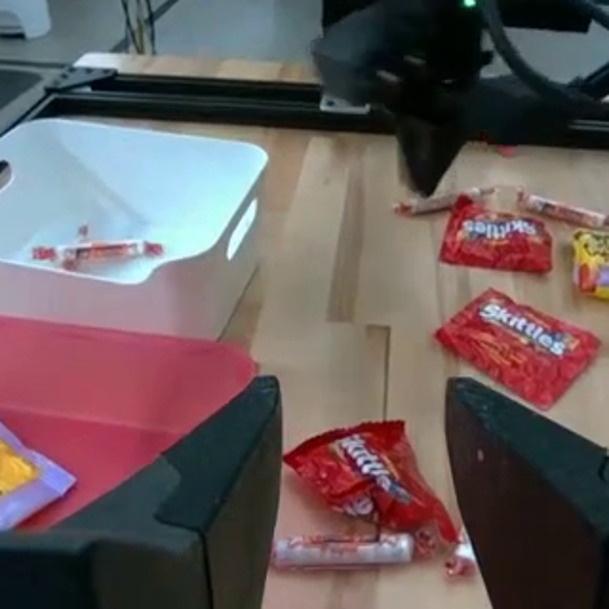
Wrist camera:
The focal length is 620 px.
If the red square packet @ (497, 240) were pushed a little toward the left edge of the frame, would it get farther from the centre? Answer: no
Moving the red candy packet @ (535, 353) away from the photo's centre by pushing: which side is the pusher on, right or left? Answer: left
